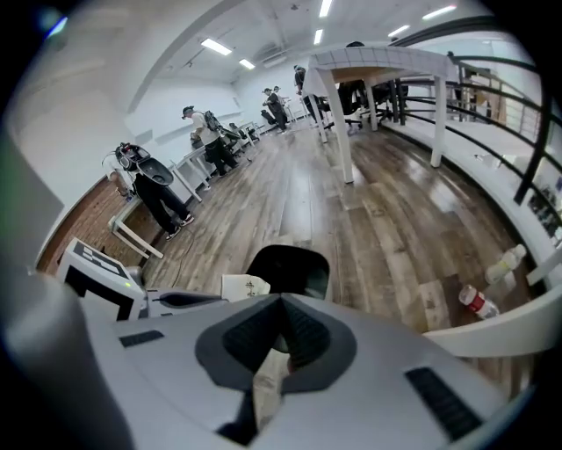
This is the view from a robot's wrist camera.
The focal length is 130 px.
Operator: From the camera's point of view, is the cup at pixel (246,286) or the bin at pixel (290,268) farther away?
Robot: The bin
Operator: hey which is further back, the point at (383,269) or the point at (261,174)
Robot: The point at (261,174)
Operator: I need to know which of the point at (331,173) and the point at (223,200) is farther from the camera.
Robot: The point at (223,200)
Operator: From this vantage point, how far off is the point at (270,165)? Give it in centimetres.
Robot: Approx. 167.0 cm
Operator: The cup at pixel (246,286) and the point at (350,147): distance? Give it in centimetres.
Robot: Approx. 153.6 cm
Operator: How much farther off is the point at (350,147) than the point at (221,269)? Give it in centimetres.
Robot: Approx. 40.0 cm
